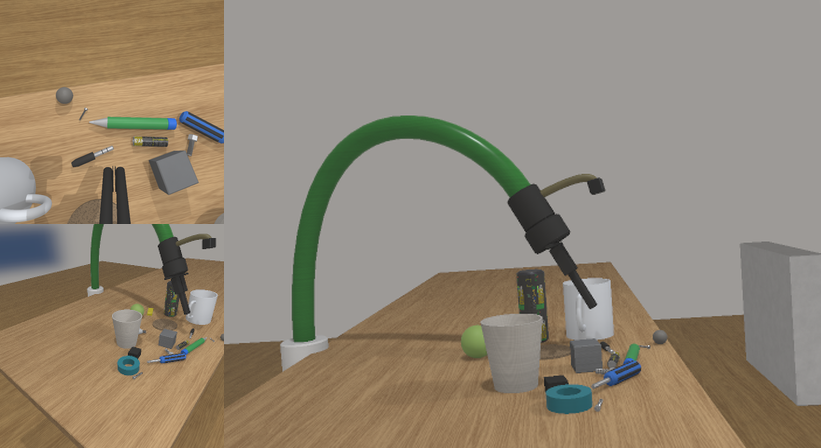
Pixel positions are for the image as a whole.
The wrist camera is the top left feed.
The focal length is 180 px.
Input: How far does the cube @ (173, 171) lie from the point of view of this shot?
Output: roughly 21.9 centimeters
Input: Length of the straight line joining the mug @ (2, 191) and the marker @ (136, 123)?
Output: roughly 17.5 centimeters
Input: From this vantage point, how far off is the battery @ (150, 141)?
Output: roughly 25.4 centimeters
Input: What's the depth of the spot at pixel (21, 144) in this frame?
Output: roughly 26.0 centimeters
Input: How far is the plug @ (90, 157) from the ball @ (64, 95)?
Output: roughly 9.5 centimeters
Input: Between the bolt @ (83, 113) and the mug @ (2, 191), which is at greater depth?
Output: the bolt
